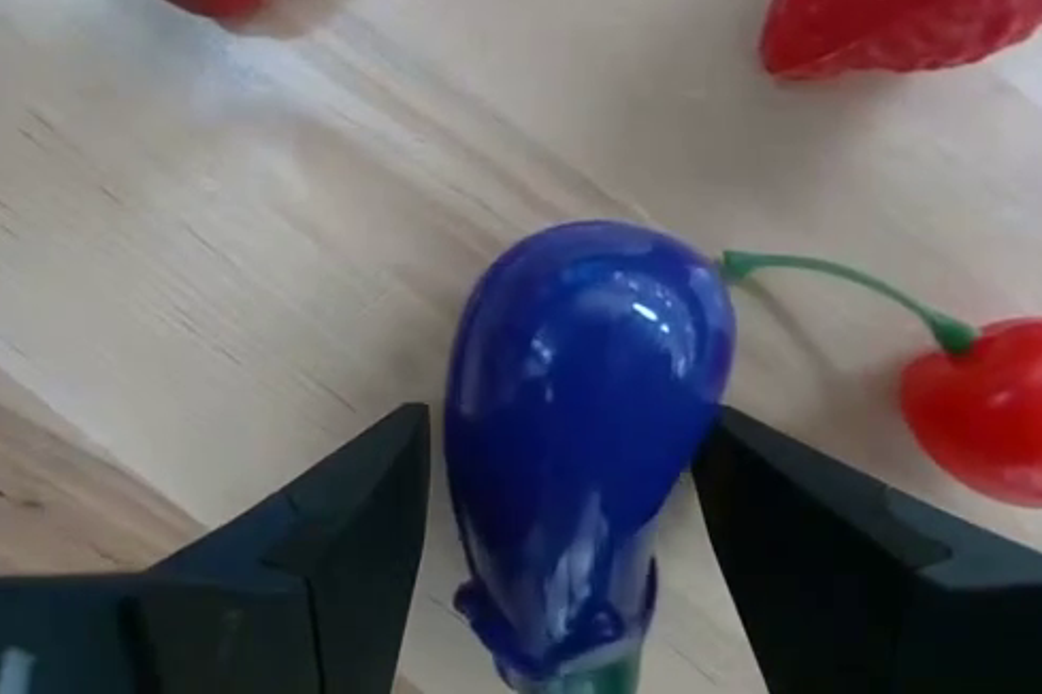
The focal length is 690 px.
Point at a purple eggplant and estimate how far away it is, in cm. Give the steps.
Position in the image: (587, 428)
Opposite edges: (444, 418), (672, 487)
Size in the image = sqrt((672 - 444)**2 + (487 - 418)**2) = 238 px
Physical size ~ 3.3 cm
Depth = focal length * physical size / size in the image = 690 * 3.3 / 238 = 9.6 cm
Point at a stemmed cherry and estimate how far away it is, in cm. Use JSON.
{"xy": [1015, 407], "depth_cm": 8.5}
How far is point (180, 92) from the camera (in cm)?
11.4
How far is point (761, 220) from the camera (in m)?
0.11
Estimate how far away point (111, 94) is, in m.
0.12
